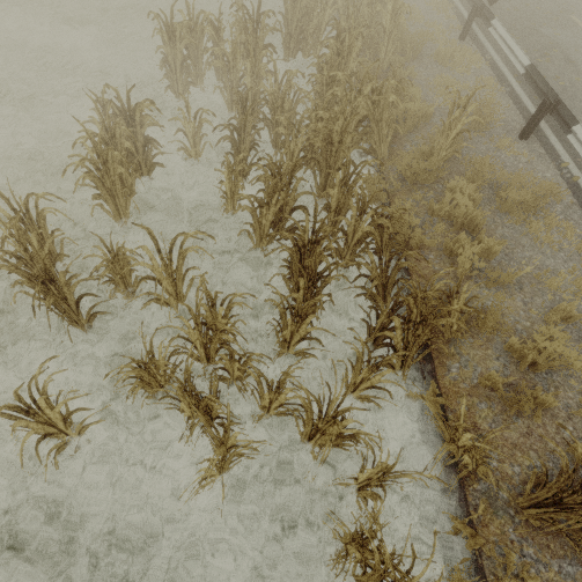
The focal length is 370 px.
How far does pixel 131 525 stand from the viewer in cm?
402

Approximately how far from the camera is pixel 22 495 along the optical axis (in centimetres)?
401

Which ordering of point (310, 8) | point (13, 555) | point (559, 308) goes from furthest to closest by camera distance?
point (310, 8) > point (559, 308) > point (13, 555)

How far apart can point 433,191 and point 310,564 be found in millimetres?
6346

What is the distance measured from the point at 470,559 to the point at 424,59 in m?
11.4

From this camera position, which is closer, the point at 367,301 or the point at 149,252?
the point at 149,252

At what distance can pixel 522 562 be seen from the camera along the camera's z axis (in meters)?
4.01

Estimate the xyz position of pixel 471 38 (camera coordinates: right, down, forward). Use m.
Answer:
(5.34, -7.54, 11.57)

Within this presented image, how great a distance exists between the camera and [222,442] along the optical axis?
12.9 feet

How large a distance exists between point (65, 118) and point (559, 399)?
10369mm

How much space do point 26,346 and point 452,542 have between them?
594 cm

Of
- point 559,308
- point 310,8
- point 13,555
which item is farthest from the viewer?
point 310,8

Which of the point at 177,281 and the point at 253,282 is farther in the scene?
the point at 253,282

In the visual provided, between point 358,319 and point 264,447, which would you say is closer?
point 264,447

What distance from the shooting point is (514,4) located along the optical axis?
518 inches

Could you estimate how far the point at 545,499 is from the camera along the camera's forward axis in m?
3.77

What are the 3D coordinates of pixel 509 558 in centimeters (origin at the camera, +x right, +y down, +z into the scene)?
(222, 274, 394)

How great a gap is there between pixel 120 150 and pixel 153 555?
5.54 metres

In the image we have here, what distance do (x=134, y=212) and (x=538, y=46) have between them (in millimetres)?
12319

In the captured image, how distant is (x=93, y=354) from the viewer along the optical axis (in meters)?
5.04

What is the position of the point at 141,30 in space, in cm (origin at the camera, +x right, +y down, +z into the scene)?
(-437, -756, 1053)

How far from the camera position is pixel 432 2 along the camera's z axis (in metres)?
12.9

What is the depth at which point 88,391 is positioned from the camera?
4.75m
